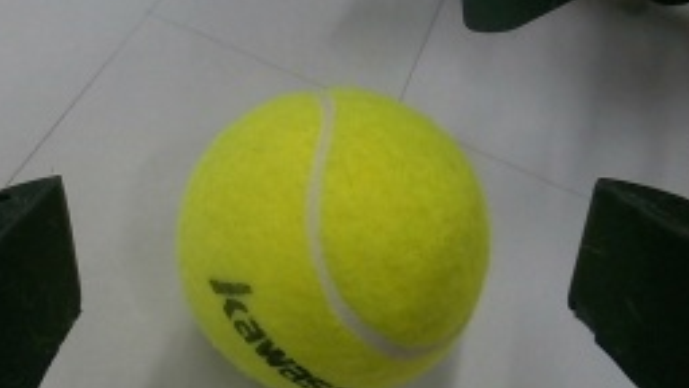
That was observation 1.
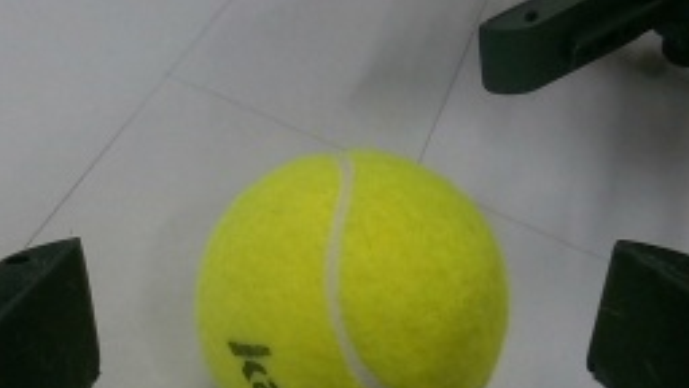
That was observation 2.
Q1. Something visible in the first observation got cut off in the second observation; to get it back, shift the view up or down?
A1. down

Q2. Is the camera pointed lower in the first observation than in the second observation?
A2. yes

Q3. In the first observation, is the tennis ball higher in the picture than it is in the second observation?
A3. yes

